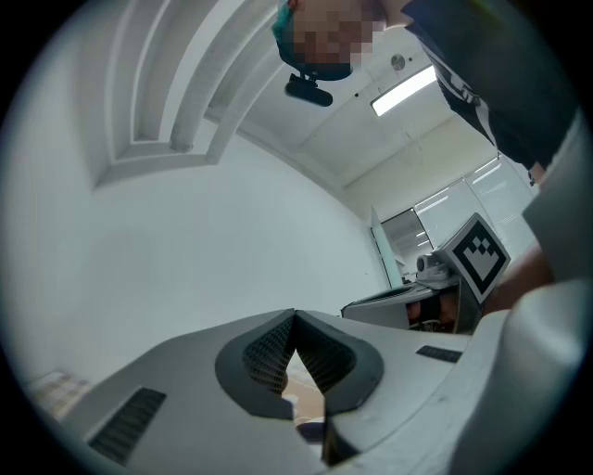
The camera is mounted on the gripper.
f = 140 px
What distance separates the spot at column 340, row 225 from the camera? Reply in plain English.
Around 5.7 feet.
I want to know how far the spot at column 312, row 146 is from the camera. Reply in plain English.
Roughly 7.8 feet.
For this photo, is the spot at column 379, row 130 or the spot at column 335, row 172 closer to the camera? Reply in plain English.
That would be the spot at column 379, row 130.
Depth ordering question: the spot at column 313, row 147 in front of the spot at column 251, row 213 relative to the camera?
No.
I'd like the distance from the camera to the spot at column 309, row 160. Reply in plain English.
Its depth is about 8.7 feet.
